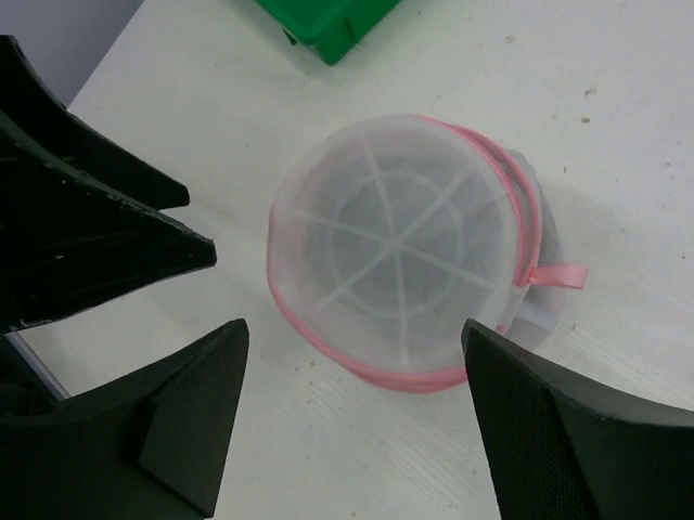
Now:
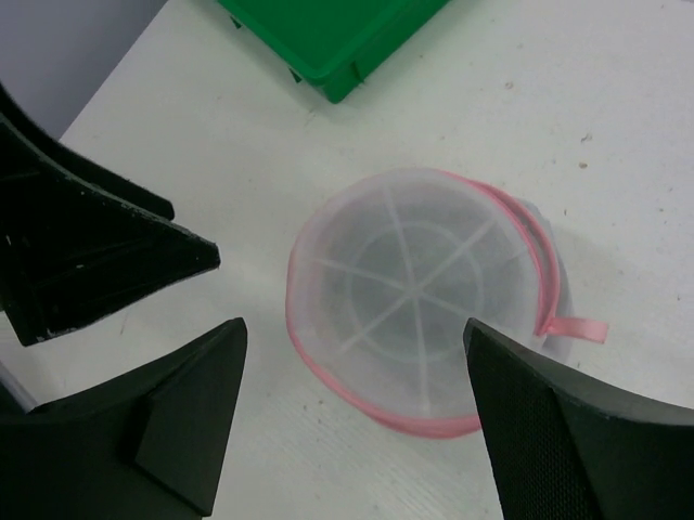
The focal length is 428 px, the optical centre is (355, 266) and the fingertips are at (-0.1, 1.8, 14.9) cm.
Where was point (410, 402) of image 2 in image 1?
[391, 356]
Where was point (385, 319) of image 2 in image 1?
[366, 273]
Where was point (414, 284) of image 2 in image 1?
[395, 237]
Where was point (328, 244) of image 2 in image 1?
[309, 197]
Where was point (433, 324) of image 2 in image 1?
[413, 276]
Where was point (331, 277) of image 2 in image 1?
[312, 231]
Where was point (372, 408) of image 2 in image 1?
[352, 363]
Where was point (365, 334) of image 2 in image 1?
[347, 288]
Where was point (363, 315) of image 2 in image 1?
[344, 269]
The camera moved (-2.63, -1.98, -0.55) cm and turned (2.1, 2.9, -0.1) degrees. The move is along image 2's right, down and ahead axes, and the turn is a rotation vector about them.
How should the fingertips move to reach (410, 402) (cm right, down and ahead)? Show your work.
In image 1: (391, 356)
Lens distortion: small
Corrected for the turn = (391, 356) rotated by (-2.1, -2.9, 0.1) degrees = (369, 372)
Parallax in x = 369 - 410 = -41 px
Pixels from centre = 369 - 355 = 14 px
Depth = (focal length * move right - pixels from centre * move ahead) / parallax = (428 * (-2.63) - 14 * (-0.55)) / (-41) = (-1125.64 - (-7.7)) / (-41) = -1117.94 / (-41) = 27.3 cm
Right of the camera = (x - centre x) * depth / focal length = (410 - 355) * 27.3 / 428 = 3.5 cm
Down from the camera = (y - centre y) * depth / focal length = (402 - 266) * 27.3 / 428 = 8.7 cm
From the fingertips = (right, down, depth) - fingertips = (3.5, 8.7, 27.3) - (-0.1, 1.8, 14.9) = (3.6, 6.9, 12.4) cm
Between the fingers? no
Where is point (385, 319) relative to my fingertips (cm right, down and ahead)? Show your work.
In image 1: (366, 273)
Lens distortion: small
Corrected for the turn = (366, 273) rotated by (-2.1, -2.9, 0.1) degrees = (344, 289)
Parallax in x = 344 - 385 = -41 px
Pixels from centre = 344 - 355 = -11 px
Depth = (focal length * move right - pixels from centre * move ahead) / parallax = (428 * (-2.63) - (-11) * (-0.55)) / (-41) = (-1125.64 - 6.05) / (-41) = -1131.69 / (-41) = 27.6 cm
Right of the camera = (x - centre x) * depth / focal length = (385 - 355) * 27.6 / 428 = 1.9 cm
Down from the camera = (y - centre y) * depth / focal length = (319 - 266) * 27.6 / 428 = 3.4 cm
From the fingertips = (right, down, depth) - fingertips = (1.9, 3.4, 27.6) - (-0.1, 1.8, 14.9) = (2.0, 1.6, 12.7) cm
Between the fingers? no
